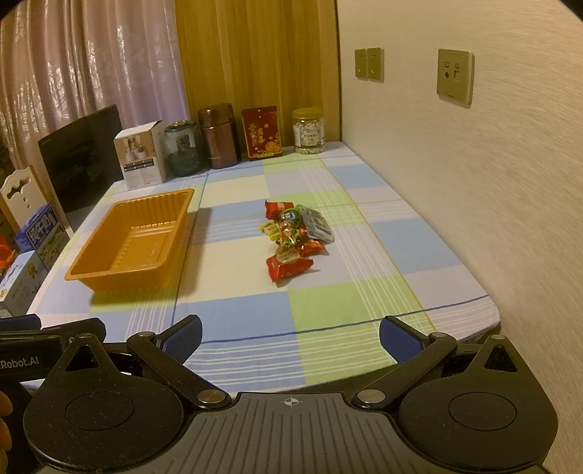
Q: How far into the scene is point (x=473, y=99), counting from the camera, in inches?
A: About 11.1 inches.
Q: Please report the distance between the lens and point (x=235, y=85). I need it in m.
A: Depth: 0.733 metres.
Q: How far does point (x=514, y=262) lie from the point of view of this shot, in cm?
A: 27.5 centimetres.
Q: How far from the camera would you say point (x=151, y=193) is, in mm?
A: I'd estimate 714 millimetres.
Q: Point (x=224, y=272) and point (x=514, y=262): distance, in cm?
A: Around 43.7 centimetres.
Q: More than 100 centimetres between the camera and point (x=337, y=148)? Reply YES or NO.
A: NO
